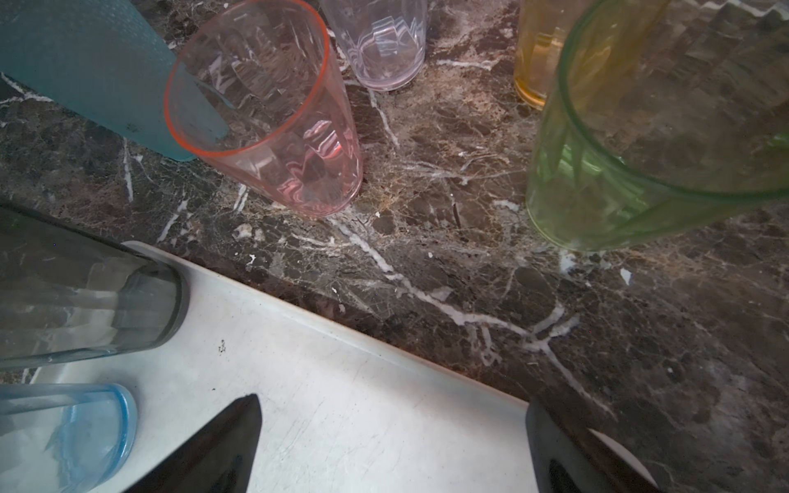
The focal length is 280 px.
**Question:** From the camera's perspective, does the short pink tumbler located at x=259, y=60 sit right or left of the hand?
a. left b. right
**Answer:** a

**Question:** which direction does the tall amber tumbler located at x=546, y=21 need to be dragged to reach the short pink tumbler located at x=259, y=60, right or left?
a. left b. right
**Answer:** a

**Question:** Which way in the image should the gripper move, vertically, to close in on the short pink tumbler located at x=259, y=60? Choose up or down.
a. up b. down
**Answer:** a

